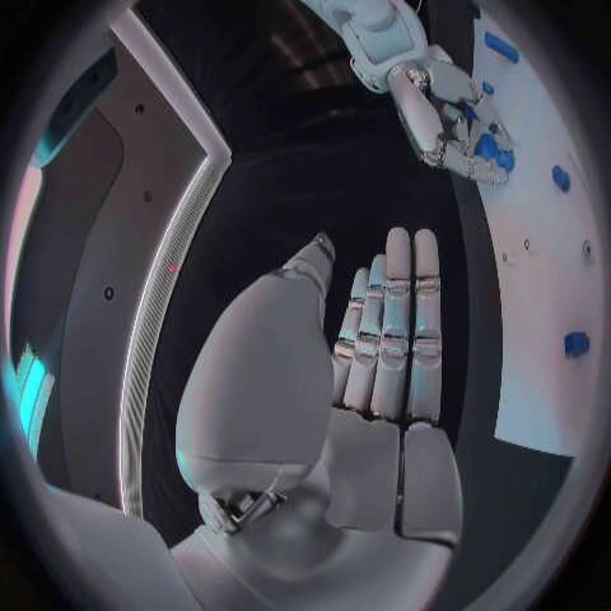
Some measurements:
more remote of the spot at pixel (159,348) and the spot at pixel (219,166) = The spot at pixel (219,166).
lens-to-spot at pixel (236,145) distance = 127.6 centimetres.
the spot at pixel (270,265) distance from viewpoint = 75.2 centimetres.
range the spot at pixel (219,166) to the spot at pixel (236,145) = 23.2 centimetres.
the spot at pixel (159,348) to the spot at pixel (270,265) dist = 101.5 centimetres.
